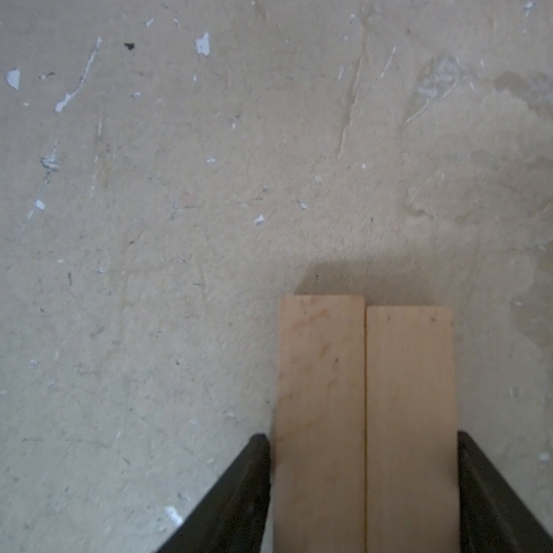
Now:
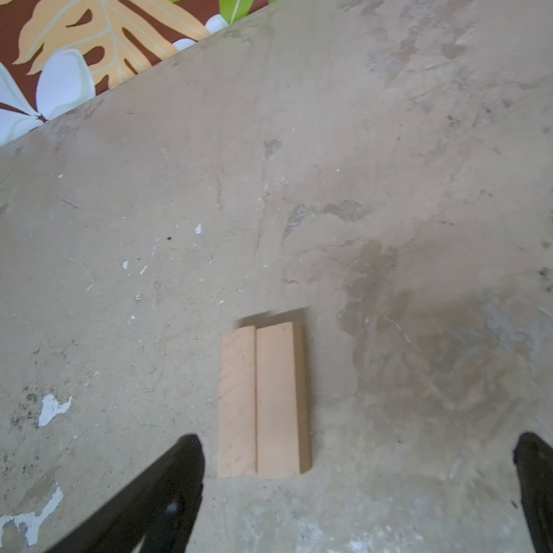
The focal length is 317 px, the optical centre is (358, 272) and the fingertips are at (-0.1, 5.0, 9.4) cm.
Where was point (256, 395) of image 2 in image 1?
[366, 449]
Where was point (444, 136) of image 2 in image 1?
out of view
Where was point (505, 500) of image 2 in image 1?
out of view
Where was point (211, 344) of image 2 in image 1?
[237, 303]
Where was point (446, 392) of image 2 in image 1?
out of view
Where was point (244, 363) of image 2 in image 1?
[338, 376]
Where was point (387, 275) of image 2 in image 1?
out of view
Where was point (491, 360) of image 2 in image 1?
out of view
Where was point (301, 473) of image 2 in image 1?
out of view
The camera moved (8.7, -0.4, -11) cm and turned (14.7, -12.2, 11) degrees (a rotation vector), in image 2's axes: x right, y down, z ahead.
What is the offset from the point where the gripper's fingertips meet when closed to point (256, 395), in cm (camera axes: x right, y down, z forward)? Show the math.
Match in image 1: (366, 449)
Lens distortion: small
With the camera's turn undone = (366, 449) rotated by (-14.7, 12.2, -11) degrees = (497, 575)
Shift in x = 497 - 256 = 241 px
Pixels from centre = 497 - 358 = 139 px
Depth = (focal length * move right - pixels from centre * move ahead) / shift = (317 * 8.7 - 139 * (-11)) / 241 = (2757.9 - (-1529)) / 241 = 4286.9 / 241 = 17.8 cm
Right of the camera ~ -5.7 cm
Down from the camera ~ 6.5 cm
From the fingertips = (right, down, depth) - fingertips = (-5.7, 6.5, 17.8) - (-0.1, 5.0, 9.4) = (-5.6, 1.5, 8.4) cm
If I closed now, would that point be between the fingertips? no
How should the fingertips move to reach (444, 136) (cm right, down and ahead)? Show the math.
Match in image 1: out of view, so can't triangulate
Depth ~ 21.6 cm
Right of the camera ~ 5.9 cm
Down from the camera ~ -8.7 cm
From the fingertips = (right, down, depth) - fingertips = (5.9, -8.7, 21.6) - (-0.1, 5.0, 9.4) = (6.0, -13.7, 12.2) cm
If I closed now, would that point be between the fingertips? no
